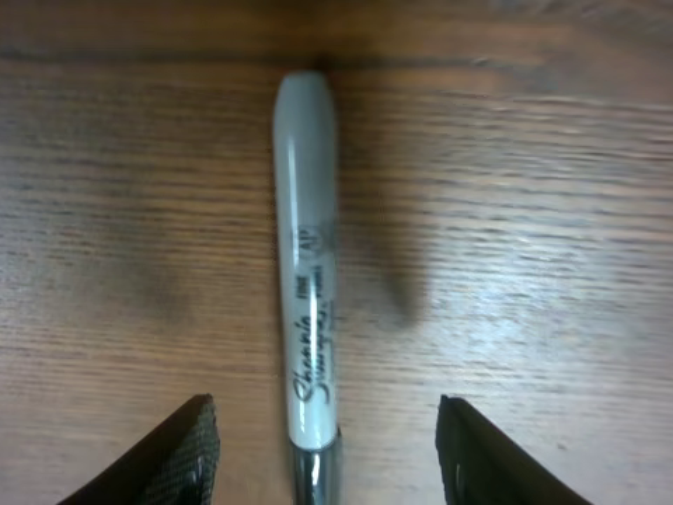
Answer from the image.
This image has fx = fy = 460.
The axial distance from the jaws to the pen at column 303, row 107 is 0.3 in.
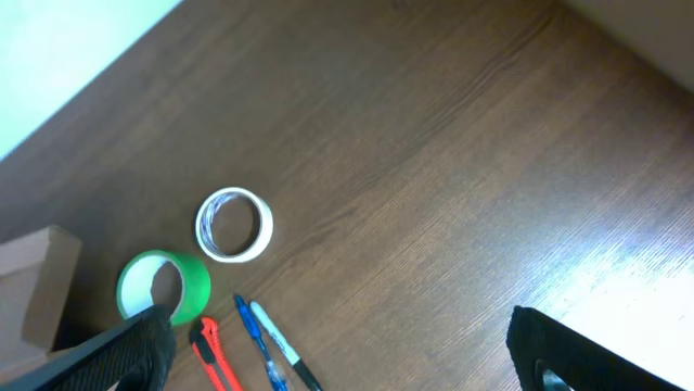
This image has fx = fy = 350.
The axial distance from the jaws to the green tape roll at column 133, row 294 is 10.0 in.
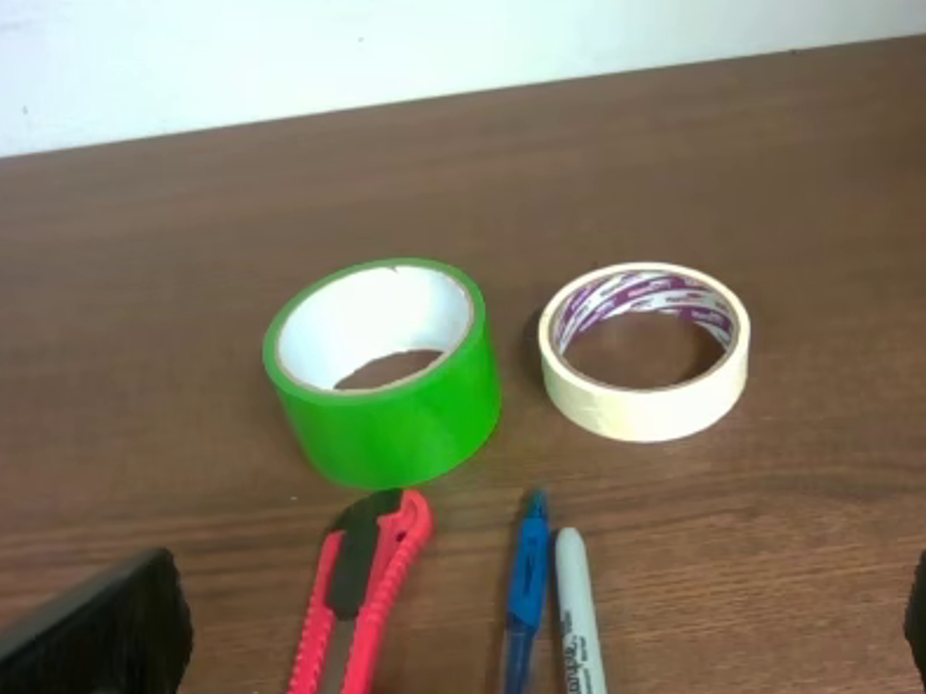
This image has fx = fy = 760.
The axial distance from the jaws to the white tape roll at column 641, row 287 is 10.4 in.
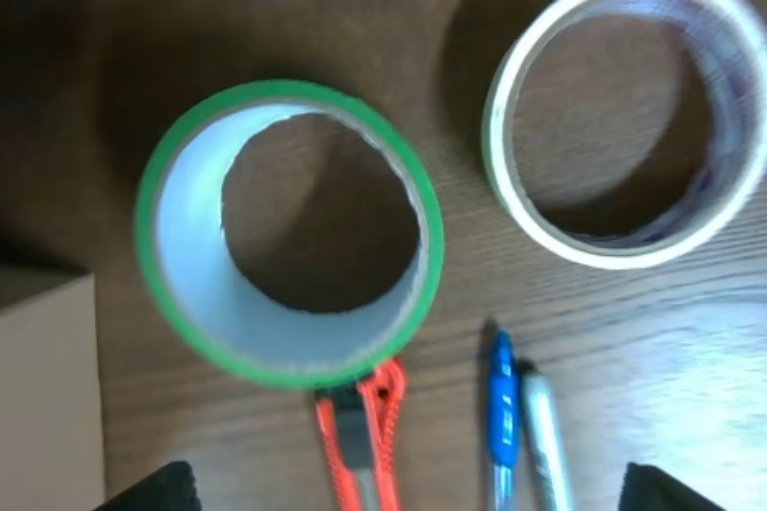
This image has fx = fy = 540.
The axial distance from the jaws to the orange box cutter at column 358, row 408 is 4.1 in.
